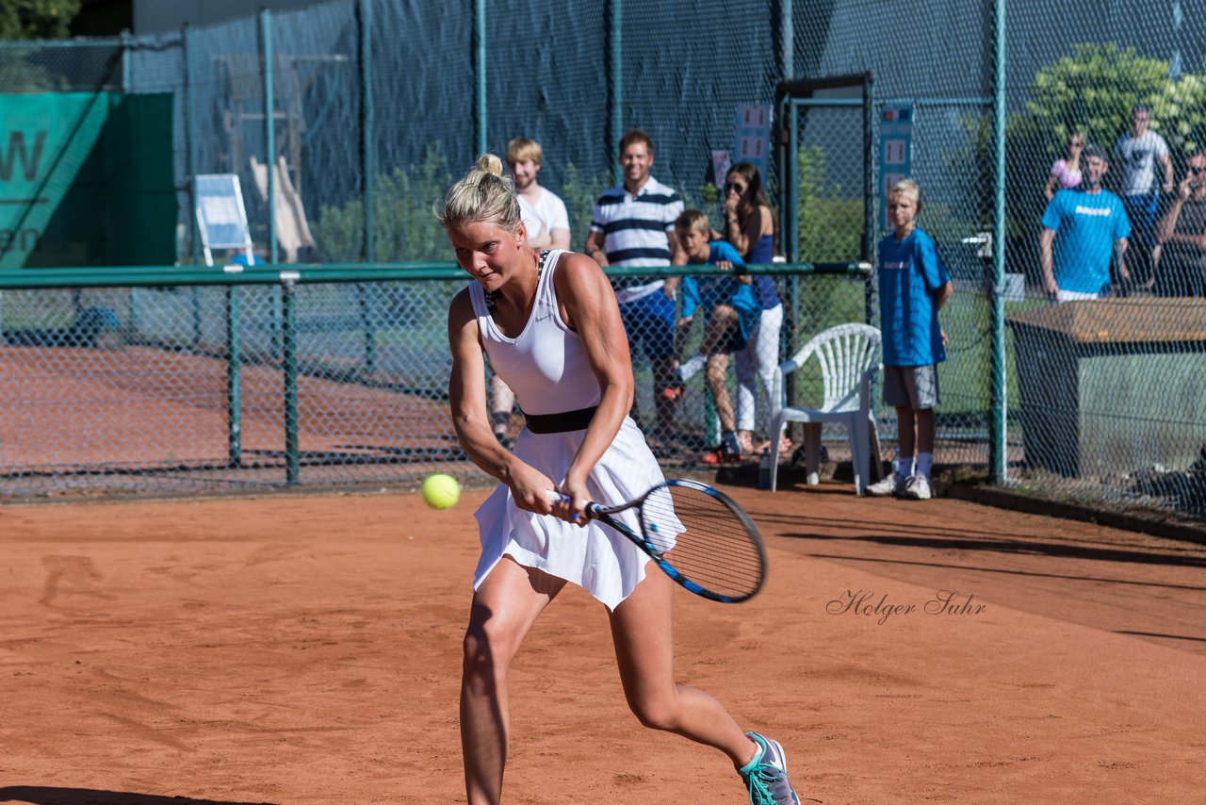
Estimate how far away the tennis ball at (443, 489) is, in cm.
974.2
